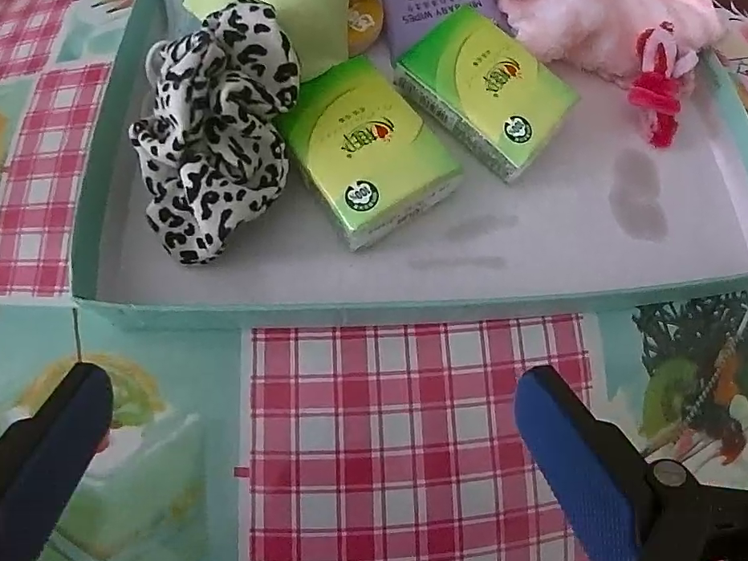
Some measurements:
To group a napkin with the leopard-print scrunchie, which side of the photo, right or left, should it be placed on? left
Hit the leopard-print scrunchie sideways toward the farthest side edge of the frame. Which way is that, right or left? right
